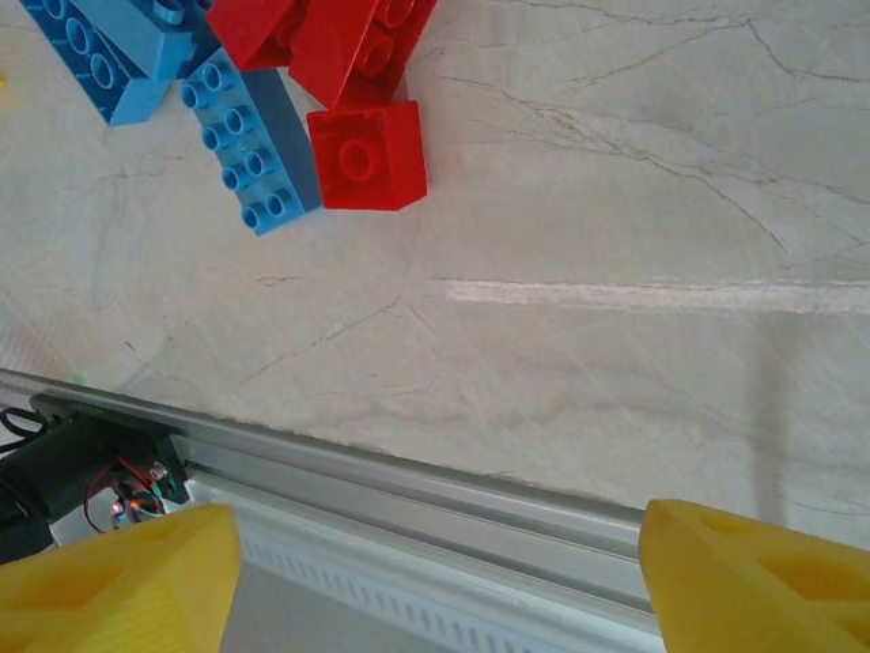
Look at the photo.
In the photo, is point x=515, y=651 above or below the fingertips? Below
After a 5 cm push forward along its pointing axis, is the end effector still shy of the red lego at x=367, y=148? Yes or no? Yes
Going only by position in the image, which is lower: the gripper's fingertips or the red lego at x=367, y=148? The gripper's fingertips
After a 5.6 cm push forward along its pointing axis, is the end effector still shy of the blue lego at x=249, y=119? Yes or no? Yes
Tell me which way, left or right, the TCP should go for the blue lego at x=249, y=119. Left
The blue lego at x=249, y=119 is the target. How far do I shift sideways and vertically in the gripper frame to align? 6.6 cm left, 5.6 cm up
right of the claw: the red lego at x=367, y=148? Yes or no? No
